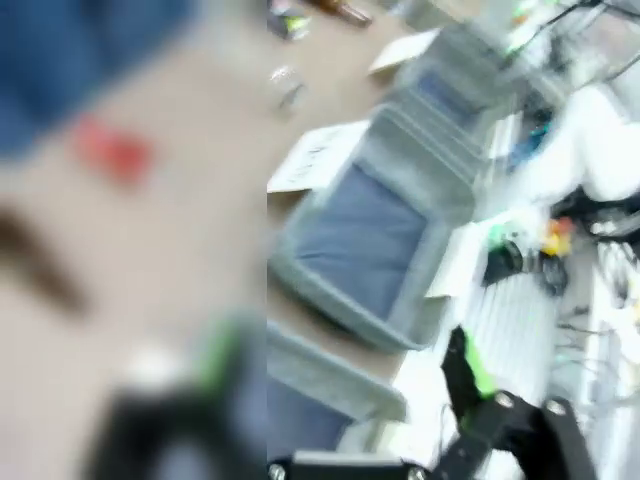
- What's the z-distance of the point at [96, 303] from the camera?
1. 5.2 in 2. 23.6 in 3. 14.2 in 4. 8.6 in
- 3. 14.2 in
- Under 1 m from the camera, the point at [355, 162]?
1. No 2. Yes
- 2. Yes
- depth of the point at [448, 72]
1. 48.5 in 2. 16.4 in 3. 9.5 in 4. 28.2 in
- 4. 28.2 in
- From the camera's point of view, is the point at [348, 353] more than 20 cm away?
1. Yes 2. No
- 1. Yes
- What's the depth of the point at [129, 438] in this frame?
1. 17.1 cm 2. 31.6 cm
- 2. 31.6 cm
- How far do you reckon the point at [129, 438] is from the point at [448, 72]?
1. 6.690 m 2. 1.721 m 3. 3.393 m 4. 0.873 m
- 4. 0.873 m
